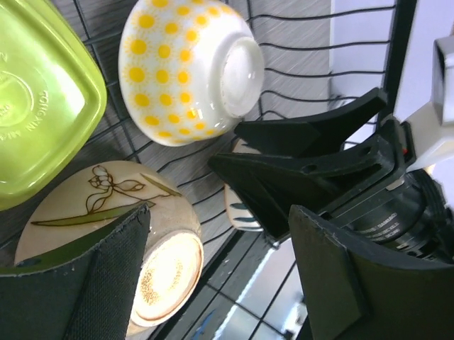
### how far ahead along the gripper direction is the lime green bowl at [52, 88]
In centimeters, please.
1.1 centimeters

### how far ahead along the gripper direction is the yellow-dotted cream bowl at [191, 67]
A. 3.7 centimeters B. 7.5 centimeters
B.

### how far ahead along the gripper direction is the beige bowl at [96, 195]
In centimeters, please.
0.7 centimeters

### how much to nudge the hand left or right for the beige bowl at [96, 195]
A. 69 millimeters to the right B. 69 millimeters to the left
B.

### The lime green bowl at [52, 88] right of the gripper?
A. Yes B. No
B.

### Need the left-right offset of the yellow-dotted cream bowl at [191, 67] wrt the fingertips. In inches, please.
0.7 inches to the left

